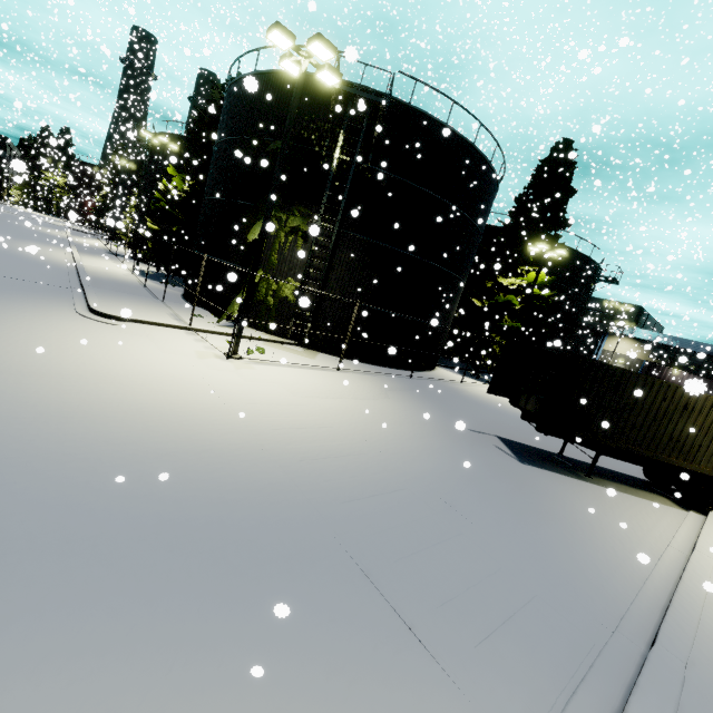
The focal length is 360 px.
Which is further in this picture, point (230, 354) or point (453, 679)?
point (230, 354)

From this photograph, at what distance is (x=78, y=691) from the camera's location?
9.26 ft

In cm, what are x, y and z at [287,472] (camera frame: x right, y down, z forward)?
(-130, 220, 675)

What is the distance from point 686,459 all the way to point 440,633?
11634mm

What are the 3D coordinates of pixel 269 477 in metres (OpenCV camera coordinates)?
(-1.58, 2.18, 6.43)

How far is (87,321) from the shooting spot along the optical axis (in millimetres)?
12188

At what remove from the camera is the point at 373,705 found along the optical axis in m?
3.34

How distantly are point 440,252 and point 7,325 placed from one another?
17.7 m

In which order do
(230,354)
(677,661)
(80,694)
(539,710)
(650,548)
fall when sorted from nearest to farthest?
(80,694), (539,710), (677,661), (650,548), (230,354)

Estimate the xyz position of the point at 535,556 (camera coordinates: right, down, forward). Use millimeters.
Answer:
(3262, 3648, 6504)

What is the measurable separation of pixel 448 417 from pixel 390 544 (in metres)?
8.92

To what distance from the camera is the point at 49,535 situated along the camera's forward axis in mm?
4051

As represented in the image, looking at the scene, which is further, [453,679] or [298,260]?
[298,260]

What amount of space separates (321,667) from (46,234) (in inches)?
1835

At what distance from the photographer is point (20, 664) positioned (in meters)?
2.88

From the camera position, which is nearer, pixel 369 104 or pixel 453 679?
pixel 453 679

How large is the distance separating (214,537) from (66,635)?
172cm

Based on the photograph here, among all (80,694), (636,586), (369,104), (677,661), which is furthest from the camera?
(369,104)

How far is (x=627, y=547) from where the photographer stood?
312 inches

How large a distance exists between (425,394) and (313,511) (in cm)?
1139

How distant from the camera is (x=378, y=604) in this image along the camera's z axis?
4473 mm

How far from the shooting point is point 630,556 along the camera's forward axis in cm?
756

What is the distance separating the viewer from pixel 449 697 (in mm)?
3613
